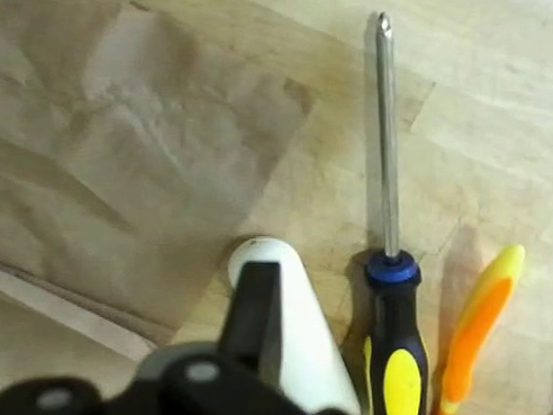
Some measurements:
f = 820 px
### What's the depth to the surface at (541, 352)?
A) 73.2cm B) 37.1cm C) 144.6cm D) 18.8cm
B

### Range to the surface at (116, 267)?
A) 139.8cm B) 54.4cm C) 33.9cm D) 87.2cm
C

### Give me the depth of the surface at (454, 297).
A) 22.5cm B) 14.4cm C) 35.3cm D) 55.3cm
C

